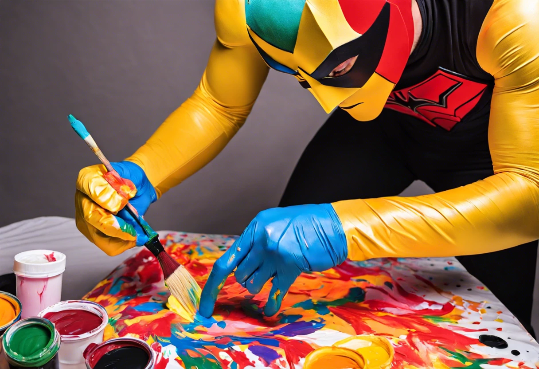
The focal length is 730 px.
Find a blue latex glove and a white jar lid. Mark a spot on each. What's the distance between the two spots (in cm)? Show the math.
Blue latex glove: at (279, 252), depth ≈ 82.2 cm
White jar lid: at (39, 263), depth ≈ 81.3 cm
Offset across the image ≈ 26.7 cm
Depth offset = 82.2 − 81.3 = 0.9 cm
Straight-line distance = √(offset across the image² + depth offset²) = √(26.7² + 0.9²) = 26.7 cm
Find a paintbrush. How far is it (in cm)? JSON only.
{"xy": [154, 244], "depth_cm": 88.2}
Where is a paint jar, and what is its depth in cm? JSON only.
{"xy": [39, 279], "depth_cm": 80.8}
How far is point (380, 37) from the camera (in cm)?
80.1
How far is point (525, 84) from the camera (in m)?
0.791
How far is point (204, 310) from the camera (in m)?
0.867
